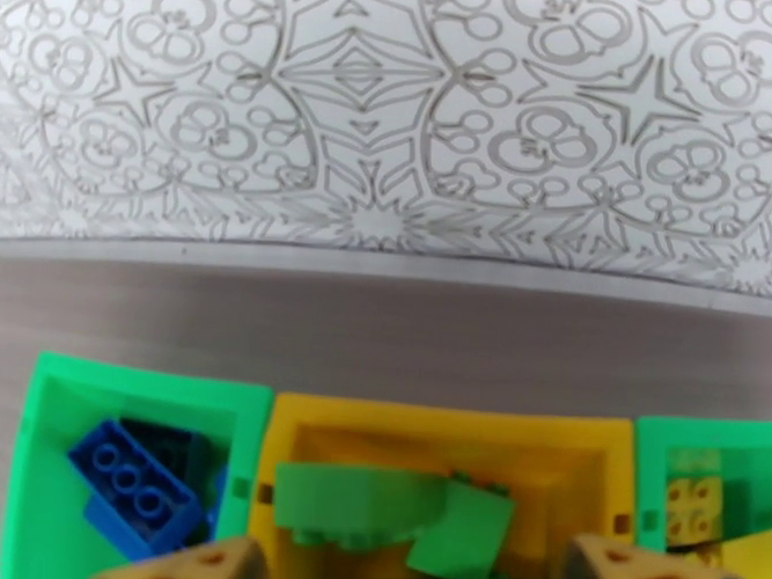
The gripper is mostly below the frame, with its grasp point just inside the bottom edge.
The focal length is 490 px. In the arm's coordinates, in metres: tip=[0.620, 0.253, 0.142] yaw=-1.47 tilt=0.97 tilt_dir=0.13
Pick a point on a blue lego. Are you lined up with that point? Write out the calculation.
Blue lego: pixel (141, 507)
Where the gripper would land if lowered straight down: (437, 562)
Offset right in the picture ~ -0.122 m
Offset up in the picture ~ 0.012 m
Picture right, in the arm's axes = (cos(yaw), sin(yaw)) = (cos(-1.47), sin(-1.47)) = (0.101, -0.995)
Picture up, in the arm's axes = (-sin(yaw), cos(yaw)) = (0.995, 0.101)
Move = offset right * picture right + offset up * picture up = -0.122 * (0.101, -0.995) + 0.012 * (0.995, 0.101) = (0.000, 0.123) m
New position = tip + move = (0.620, 0.253) + (0.000, 0.123) = (0.620, 0.376) m
Distance to move = sqrt(0.000**2 + 0.123**2) = 0.123 m
Lined up (within 0.02 m)? 0.123 >= 0.02, so no
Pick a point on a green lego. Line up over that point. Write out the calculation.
Green lego: pixel (457, 551)
Where the gripper would land if lowered straight down: (437, 562)
Offset right in the picture ~ 0.007 m
Offset up in the picture ~ 0.004 m
Picture right, in the arm's axes = (cos(yaw), sin(yaw)) = (cos(-1.47), sin(-1.47)) = (0.101, -0.995)
Picture up, in the arm's axes = (-sin(yaw), cos(yaw)) = (0.995, 0.101)
Move = offset right * picture right + offset up * picture up = 0.007 * (0.101, -0.995) + 0.004 * (0.995, 0.101) = (0.005, -0.007) m
New position = tip + move = (0.620, 0.253) + (0.005, -0.007) = (0.625, 0.246) m
Distance to move = sqrt(0.005**2 + (-0.007)**2) = 0.009 m
Lined up to begin with (within 0.02 m)? 0.009 < 0.02, so yes
